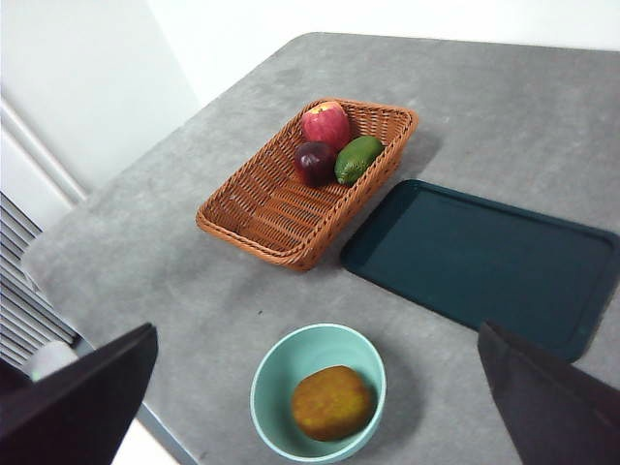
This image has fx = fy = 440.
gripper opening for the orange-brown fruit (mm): 70
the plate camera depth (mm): 476
